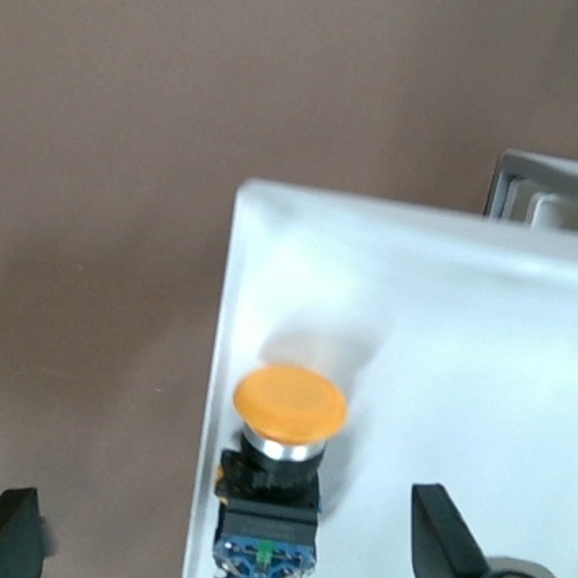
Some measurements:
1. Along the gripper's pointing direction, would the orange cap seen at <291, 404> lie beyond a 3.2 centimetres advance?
Yes
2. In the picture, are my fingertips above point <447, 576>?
Yes
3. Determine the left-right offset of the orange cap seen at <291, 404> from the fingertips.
1.9 centimetres to the right
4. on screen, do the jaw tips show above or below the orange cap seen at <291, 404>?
Below
